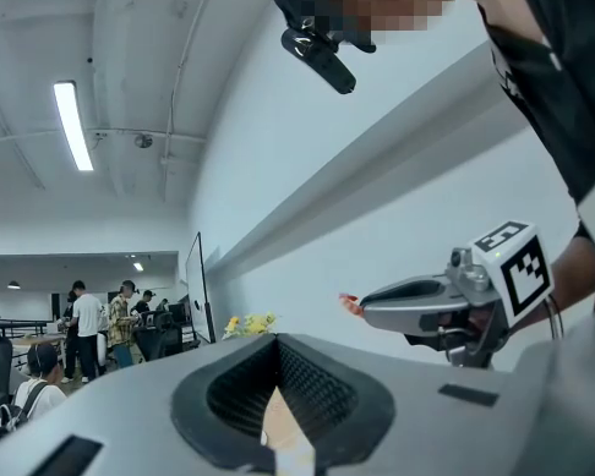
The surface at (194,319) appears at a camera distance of 183.3 cm.
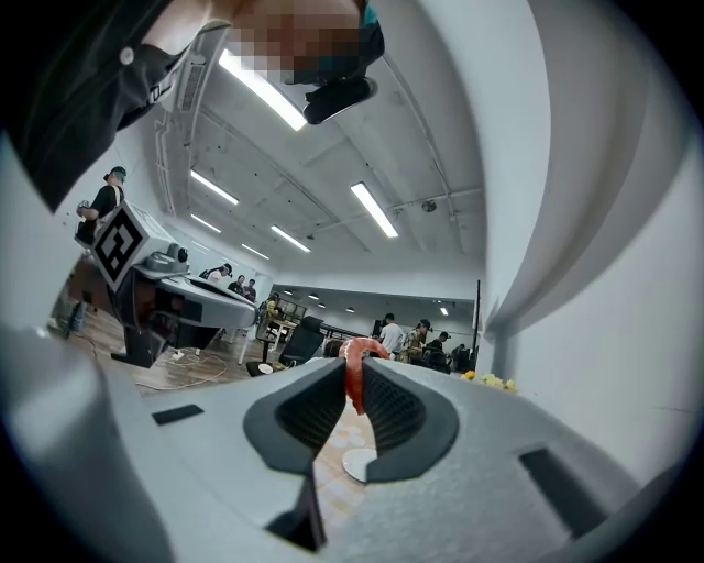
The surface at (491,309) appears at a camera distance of 139.7 cm.
